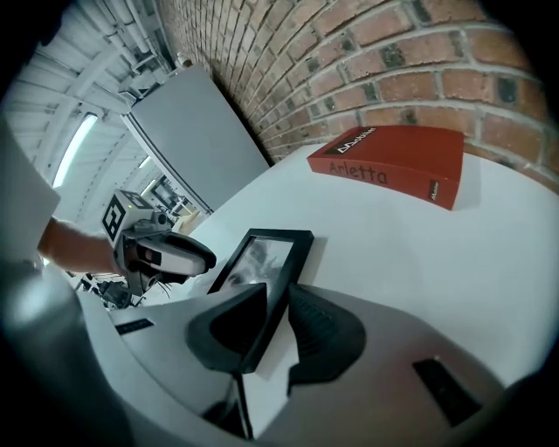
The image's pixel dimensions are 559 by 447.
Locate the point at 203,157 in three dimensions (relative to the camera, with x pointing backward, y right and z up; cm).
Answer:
(-67.1, -44.6, 37.3)

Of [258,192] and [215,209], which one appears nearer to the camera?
[258,192]

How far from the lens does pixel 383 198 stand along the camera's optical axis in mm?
141

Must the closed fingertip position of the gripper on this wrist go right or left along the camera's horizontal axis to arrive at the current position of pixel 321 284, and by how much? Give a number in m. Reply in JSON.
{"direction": "right", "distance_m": 0.048}

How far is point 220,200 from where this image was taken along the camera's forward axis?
812 millimetres

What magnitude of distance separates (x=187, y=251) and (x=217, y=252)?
10.9 cm

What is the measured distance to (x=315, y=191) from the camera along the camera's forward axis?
0.748 ft

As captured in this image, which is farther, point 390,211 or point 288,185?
point 288,185

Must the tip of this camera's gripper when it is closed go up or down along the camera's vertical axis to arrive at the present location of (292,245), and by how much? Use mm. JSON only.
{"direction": "up", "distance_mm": 23}

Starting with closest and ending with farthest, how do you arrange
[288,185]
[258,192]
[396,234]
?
[396,234], [288,185], [258,192]

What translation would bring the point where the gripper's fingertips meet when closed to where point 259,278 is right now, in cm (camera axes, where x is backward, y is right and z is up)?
(-3.6, -1.6, -1.3)

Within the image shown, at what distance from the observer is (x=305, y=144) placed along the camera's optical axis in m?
0.50

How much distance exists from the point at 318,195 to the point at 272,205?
0.10m

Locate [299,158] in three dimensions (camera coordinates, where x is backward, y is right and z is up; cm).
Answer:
(-41.3, 6.4, 20.8)

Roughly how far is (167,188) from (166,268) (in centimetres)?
544.6

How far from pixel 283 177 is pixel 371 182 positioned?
0.782 feet

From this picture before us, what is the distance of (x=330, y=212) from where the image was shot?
0.575ft

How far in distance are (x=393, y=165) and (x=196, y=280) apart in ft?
1.25

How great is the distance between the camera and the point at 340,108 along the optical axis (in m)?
0.26

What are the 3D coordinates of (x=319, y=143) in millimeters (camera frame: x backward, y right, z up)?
(-428, 143, 280)

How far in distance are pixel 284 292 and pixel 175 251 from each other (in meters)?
0.15

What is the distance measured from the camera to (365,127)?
23.8 centimetres

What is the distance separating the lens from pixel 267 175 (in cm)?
45.3

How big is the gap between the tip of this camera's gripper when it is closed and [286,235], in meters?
0.07

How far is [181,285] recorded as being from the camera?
253 millimetres

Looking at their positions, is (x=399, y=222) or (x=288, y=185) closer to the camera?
(x=399, y=222)

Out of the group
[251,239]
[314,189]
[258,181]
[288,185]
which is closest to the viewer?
[251,239]
